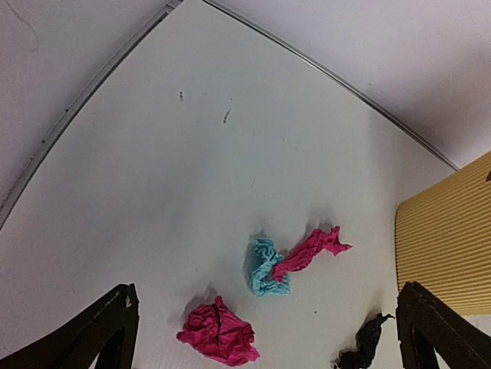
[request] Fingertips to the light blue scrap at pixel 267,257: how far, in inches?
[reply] roughly 8.3 in
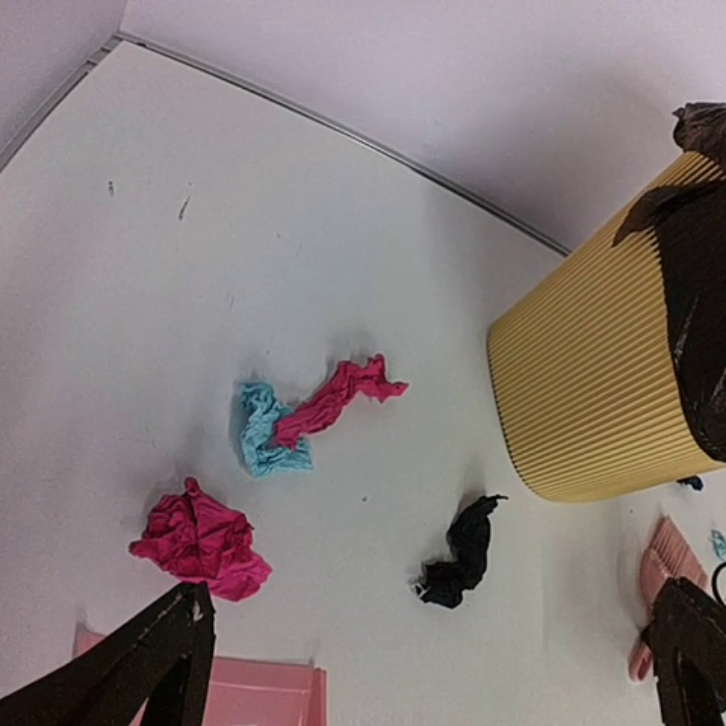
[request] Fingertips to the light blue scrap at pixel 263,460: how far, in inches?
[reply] roughly 9.5 in
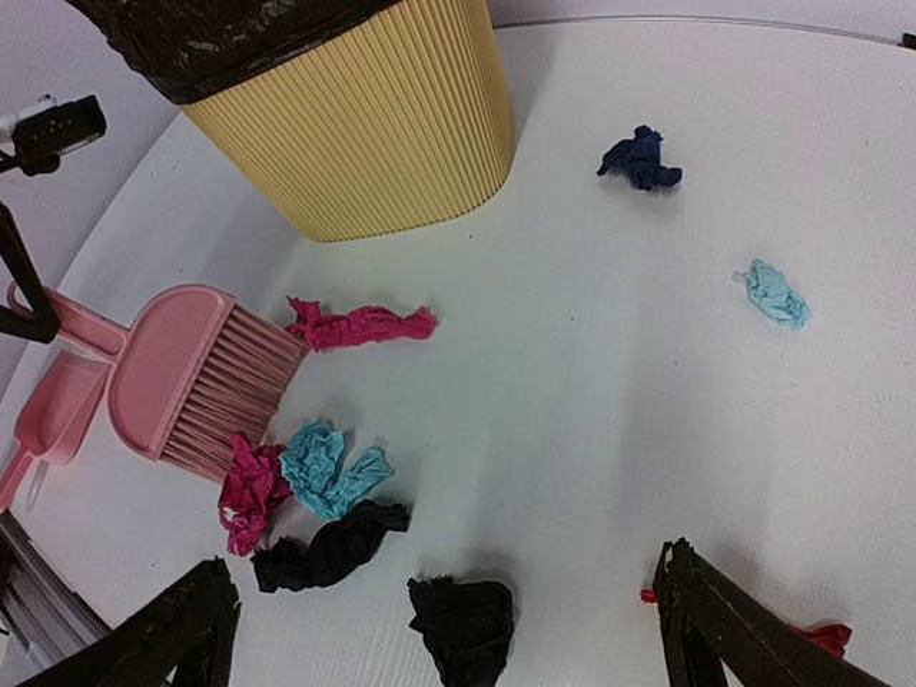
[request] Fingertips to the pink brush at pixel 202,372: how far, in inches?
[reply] roughly 9.7 in
